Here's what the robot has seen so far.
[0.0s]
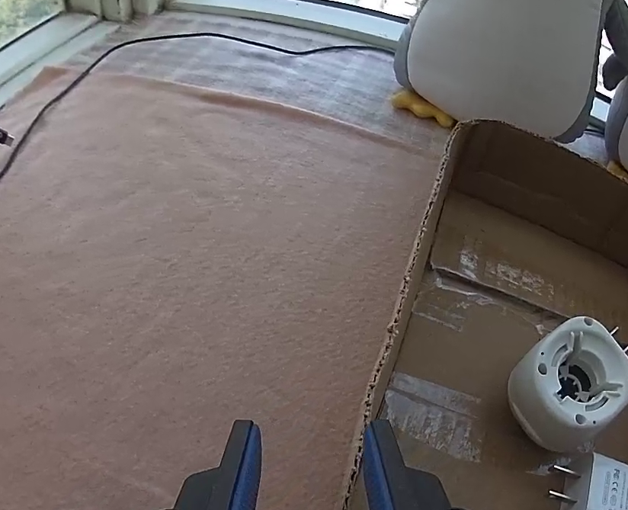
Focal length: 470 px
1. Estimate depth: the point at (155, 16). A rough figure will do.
Approx. 49 cm.
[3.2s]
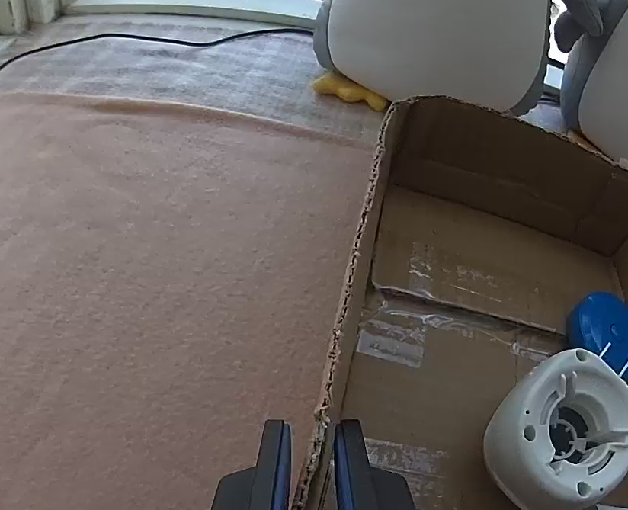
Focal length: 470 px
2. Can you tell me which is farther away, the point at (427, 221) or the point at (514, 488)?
The point at (427, 221).
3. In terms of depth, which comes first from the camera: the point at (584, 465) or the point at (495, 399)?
The point at (584, 465).
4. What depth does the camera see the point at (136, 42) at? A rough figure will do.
Approx. 38 cm.
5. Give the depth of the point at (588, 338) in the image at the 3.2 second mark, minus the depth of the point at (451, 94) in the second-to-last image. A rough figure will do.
-17 cm.
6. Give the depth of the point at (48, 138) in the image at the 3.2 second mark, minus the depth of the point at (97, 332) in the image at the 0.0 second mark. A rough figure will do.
5 cm.
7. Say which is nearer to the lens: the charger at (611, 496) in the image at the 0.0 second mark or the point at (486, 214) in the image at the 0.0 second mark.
The charger at (611, 496) in the image at the 0.0 second mark.
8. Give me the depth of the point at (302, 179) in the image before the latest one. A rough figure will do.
Approx. 31 cm.
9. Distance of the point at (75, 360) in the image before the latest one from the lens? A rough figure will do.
Approx. 21 cm.
